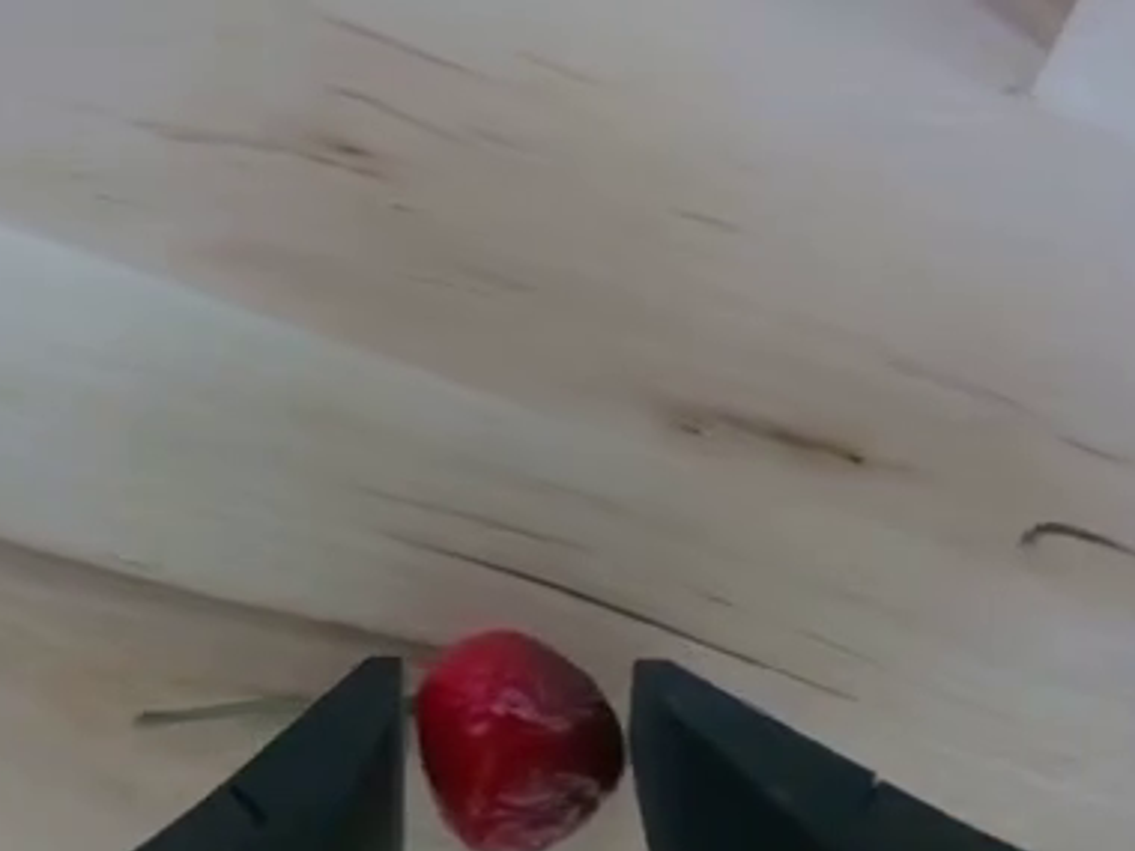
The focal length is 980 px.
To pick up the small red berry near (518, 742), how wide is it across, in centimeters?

2.4 centimetres.

